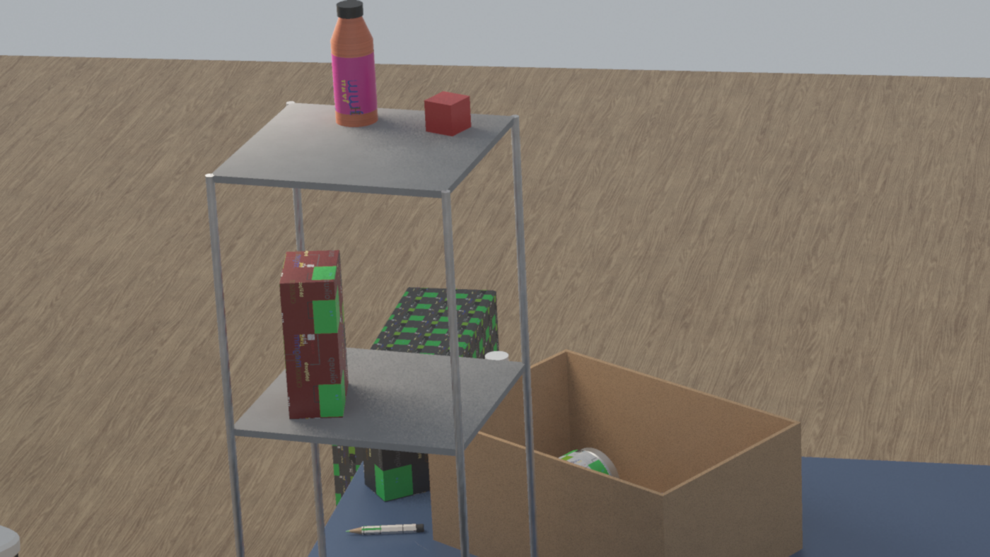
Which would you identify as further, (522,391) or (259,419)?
(522,391)

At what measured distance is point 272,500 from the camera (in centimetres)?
650.2

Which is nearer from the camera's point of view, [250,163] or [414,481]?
[250,163]

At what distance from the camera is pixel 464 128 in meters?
3.800

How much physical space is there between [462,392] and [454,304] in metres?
0.237

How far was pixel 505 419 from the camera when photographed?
14.031 ft

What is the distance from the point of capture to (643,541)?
13.033 feet

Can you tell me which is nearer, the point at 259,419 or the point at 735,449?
the point at 259,419

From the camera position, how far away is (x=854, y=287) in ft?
24.204

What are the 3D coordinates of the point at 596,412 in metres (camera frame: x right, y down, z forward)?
(0.130, 0.171, 4.334)

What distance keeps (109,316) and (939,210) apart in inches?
75.51

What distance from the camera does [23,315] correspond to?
7443 millimetres

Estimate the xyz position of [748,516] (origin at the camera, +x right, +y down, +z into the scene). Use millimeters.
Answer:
(304, 285, 4063)

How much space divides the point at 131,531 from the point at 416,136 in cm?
276.0

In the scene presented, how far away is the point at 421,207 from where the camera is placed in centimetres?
796.2

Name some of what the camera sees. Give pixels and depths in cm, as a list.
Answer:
- box (314, 334): 378.8 cm
- block (447, 113): 377.5 cm

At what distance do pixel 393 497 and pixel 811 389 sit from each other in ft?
8.689

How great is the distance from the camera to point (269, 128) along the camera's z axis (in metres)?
3.837
